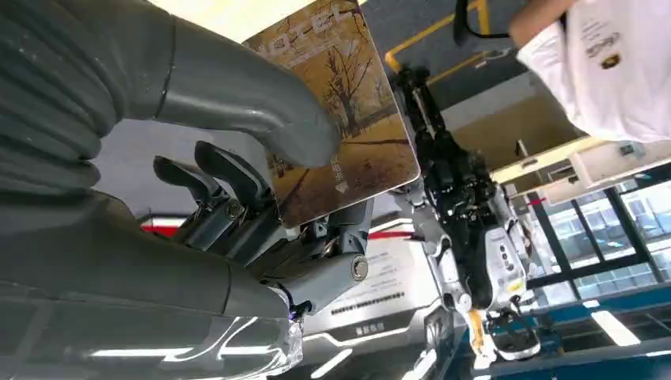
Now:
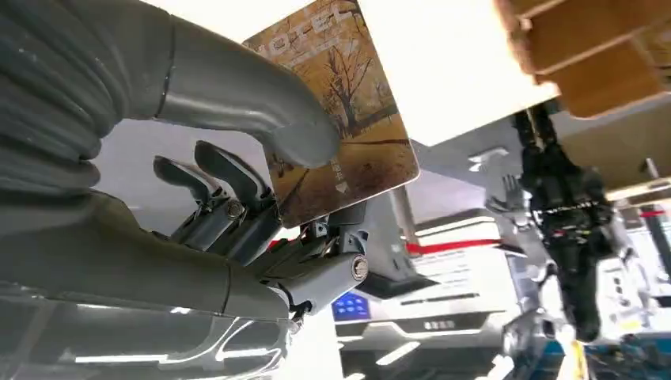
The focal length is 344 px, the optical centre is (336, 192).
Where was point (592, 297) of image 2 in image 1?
[483, 266]
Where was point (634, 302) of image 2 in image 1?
[517, 267]
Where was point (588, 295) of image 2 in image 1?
[480, 265]
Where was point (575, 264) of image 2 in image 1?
[467, 238]
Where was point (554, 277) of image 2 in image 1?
[449, 251]
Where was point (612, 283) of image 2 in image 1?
[499, 250]
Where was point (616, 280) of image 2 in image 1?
[502, 248]
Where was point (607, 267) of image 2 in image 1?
[493, 236]
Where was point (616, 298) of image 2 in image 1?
[503, 264]
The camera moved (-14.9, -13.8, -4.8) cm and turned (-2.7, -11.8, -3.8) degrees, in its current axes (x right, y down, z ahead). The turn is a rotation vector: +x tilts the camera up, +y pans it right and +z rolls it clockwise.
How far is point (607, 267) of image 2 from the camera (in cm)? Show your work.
In image 1: (493, 236)
Lens distortion: small
Without the rotation = (493, 236) rotated by (2.7, 11.8, 3.8) degrees = (584, 238)
Parallax in y = 238 - 267 = -29 px
Pixels from centre = 238 - 192 = 46 px
Depth = (focal length * move down - pixels from centre * move ahead) / parallax = (344 * (-13.8) - 46 * (-4.8)) / (-29) = (-4747.2 - (-220.8)) / (-29) = -4526.4 / (-29) = 156.1 cm
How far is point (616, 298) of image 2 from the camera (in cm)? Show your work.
In image 1: (503, 264)
Lens distortion: small
Without the rotation = (503, 264) rotated by (2.7, 11.8, 3.8) degrees = (594, 270)
Parallax in y = 270 - 298 = -28 px
Pixels from centre = 270 - 192 = 78 px
Depth = (focal length * move down - pixels from centre * move ahead) / parallax = (344 * (-13.8) - 78 * (-4.8)) / (-28) = (-4747.2 - (-374.4)) / (-28) = -4372.8 / (-28) = 156.2 cm
